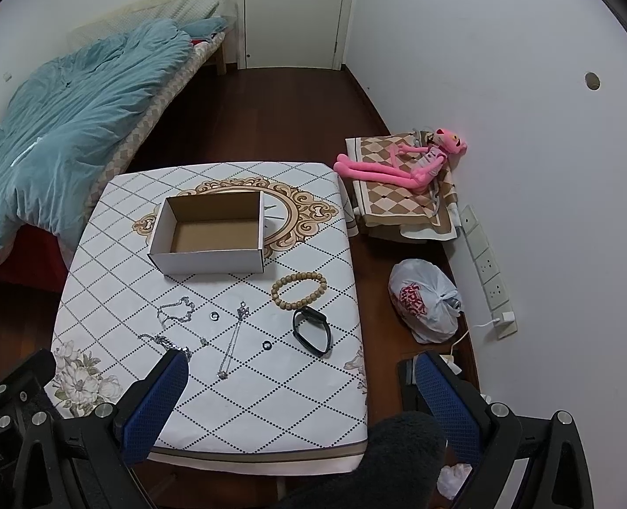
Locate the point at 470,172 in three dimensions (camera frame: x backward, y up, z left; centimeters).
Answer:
(-76.9, 28.4, -52.4)

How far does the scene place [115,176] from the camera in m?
0.548

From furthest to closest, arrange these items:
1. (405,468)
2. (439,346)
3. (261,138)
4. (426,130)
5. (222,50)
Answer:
(222,50), (261,138), (426,130), (439,346), (405,468)

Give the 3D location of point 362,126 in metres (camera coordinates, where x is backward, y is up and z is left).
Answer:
(-1.539, 0.804, -0.310)

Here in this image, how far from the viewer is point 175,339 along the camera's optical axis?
1.183 feet

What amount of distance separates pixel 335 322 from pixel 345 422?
6.02 inches

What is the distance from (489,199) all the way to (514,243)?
0.167 metres

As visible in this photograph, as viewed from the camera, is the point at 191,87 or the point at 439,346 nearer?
the point at 439,346

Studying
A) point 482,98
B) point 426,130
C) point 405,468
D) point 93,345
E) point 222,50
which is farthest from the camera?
point 222,50

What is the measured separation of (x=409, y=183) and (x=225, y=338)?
2.656 feet

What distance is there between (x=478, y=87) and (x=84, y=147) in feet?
3.705

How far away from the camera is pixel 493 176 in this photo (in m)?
0.658

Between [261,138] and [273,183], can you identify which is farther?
[261,138]

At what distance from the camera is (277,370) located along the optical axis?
35.6cm

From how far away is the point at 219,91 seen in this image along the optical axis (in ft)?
5.555

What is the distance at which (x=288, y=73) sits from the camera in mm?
1953

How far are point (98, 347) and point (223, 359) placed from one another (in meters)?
0.232

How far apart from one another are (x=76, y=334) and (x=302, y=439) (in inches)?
16.84

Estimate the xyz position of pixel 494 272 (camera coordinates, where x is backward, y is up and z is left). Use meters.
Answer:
(-0.681, -0.045, -0.545)

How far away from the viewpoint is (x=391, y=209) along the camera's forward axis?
857mm

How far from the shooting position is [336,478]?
27.3cm

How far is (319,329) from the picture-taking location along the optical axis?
1.300 ft

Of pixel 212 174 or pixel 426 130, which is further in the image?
pixel 426 130
